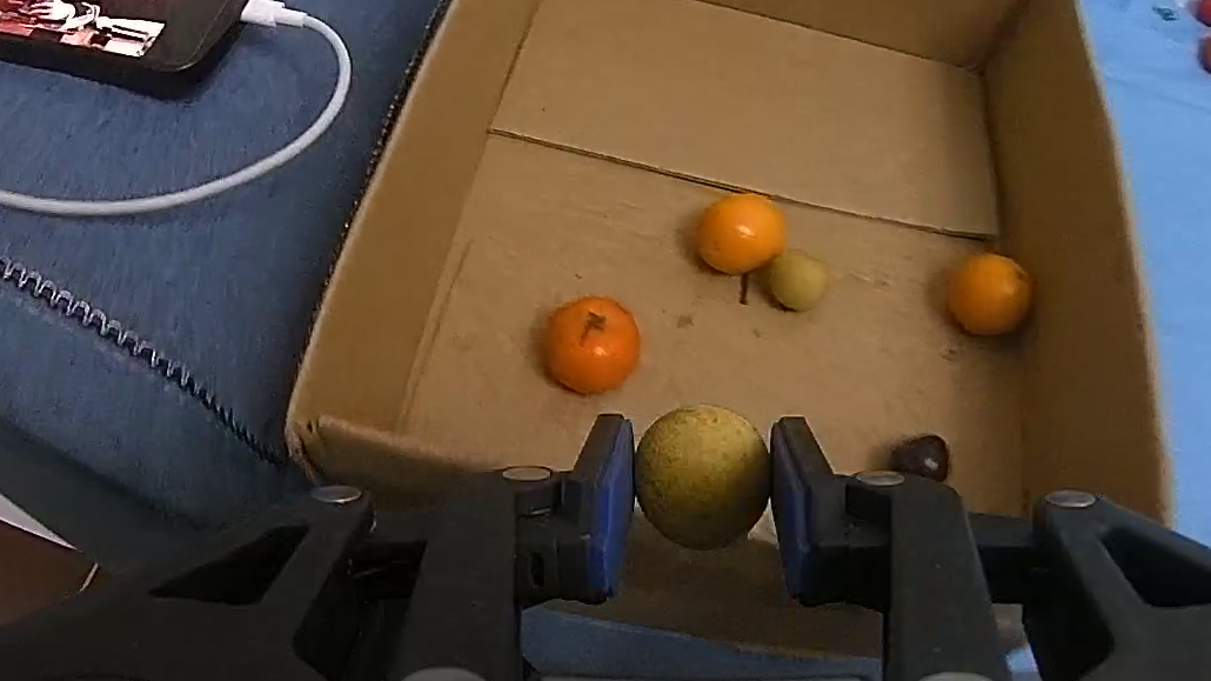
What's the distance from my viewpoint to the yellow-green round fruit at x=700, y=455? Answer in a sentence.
The depth is 0.129 m.
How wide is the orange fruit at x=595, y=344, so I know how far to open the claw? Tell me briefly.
Around 0.038 m across.
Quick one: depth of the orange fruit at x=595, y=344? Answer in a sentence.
Its depth is about 0.338 m.
